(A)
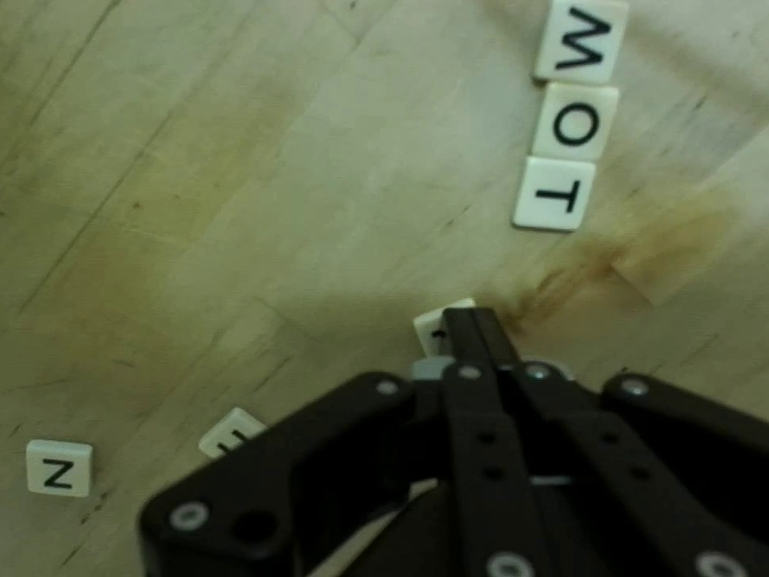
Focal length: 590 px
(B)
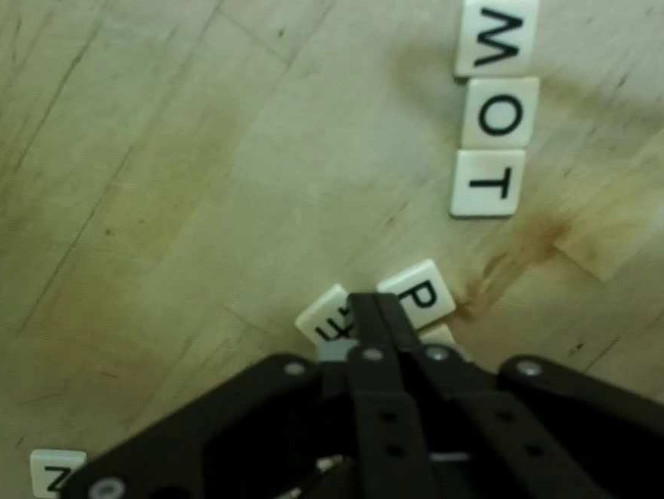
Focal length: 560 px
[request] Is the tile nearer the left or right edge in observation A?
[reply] right
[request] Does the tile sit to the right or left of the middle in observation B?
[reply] right
